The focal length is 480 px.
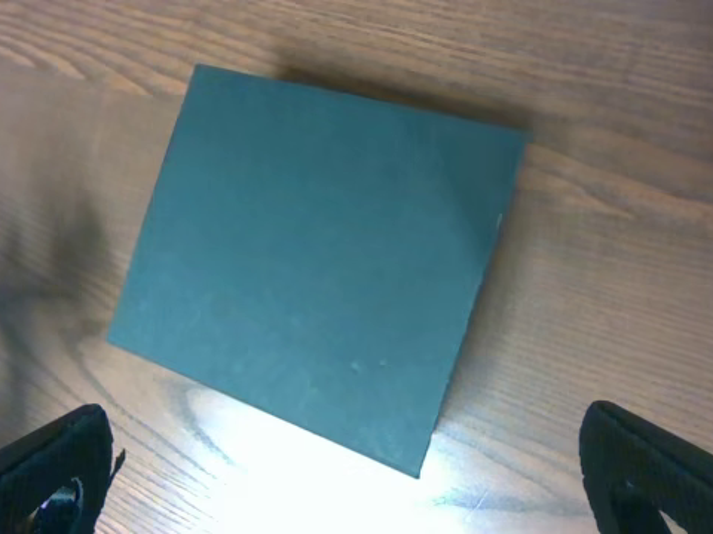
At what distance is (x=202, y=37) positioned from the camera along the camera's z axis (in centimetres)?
38.9

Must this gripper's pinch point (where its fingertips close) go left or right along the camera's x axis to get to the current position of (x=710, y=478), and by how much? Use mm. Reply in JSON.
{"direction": "right", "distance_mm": 52}

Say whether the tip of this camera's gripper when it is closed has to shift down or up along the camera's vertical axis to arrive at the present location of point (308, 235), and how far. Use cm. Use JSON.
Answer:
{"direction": "up", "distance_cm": 5.2}

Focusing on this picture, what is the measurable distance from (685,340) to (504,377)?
0.107 metres

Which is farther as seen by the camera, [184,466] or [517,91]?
[184,466]

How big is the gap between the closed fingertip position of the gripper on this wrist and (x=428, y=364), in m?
0.156

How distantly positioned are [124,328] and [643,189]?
33.3 cm

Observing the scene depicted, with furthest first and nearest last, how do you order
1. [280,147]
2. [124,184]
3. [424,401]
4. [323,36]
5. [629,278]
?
[124,184] > [323,36] > [629,278] > [280,147] > [424,401]

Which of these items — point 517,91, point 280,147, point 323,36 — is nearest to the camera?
point 280,147

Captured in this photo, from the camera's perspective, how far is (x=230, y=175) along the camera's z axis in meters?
0.280

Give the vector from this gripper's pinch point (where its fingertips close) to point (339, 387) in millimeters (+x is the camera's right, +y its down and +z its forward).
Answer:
(-5, 30, 160)

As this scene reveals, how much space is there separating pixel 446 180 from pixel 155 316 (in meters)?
0.186

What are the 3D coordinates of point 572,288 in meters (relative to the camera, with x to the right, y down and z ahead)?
(0.137, 0.014, 0.310)

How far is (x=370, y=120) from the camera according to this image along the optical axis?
0.867ft

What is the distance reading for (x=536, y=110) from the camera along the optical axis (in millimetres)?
324

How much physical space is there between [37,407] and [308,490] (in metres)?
0.249

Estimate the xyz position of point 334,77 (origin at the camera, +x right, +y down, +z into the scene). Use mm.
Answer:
(-16, -142, 359)

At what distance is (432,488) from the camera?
321 mm

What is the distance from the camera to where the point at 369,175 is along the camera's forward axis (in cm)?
26.1

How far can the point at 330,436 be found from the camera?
25.4cm

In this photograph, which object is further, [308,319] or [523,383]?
[523,383]

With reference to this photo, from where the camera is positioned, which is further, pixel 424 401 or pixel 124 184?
pixel 124 184

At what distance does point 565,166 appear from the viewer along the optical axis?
0.317 meters

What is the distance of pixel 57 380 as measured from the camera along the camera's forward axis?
0.398 meters

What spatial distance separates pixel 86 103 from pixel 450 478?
422 mm

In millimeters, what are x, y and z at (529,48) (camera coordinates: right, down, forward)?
(117, -148, 328)

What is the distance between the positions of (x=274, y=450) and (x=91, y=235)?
236mm
